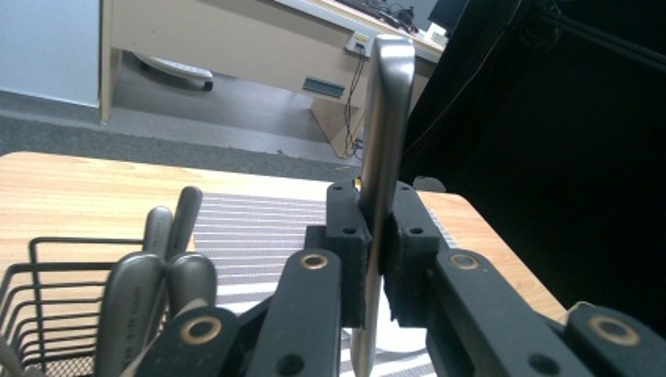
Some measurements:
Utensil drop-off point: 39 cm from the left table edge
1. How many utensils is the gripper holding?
Just one
2. How far does the table knife at x=384, y=157 sit from the surface at x=533, y=115? Report lengths in m. Tell me briefly.
1.59 m or so.
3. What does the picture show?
A black gripper holds a metal utensil upright over a wooden table with a striped mat, beside a black wire basket of metal-handled utensils.
4. Between the surface at x=162, y=140 and the surface at x=175, y=90, how far is it? Report lengths in m. Tell me briefly.
Approximately 0.50 m.
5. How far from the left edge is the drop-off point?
The drop-off point is 39 cm from the left table edge.
6. Where along the depth axis is the table knife at x=384, y=157, counting from the camera? Report lengths in m. Tell me briefly.
About 0.08 m from the camera.
7. Q: distance between the surface at x=292, y=278 and the surface at x=124, y=69? Report lengths in m. Tell me briefly.
The distance is about 2.12 m.
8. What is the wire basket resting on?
A light wooden table
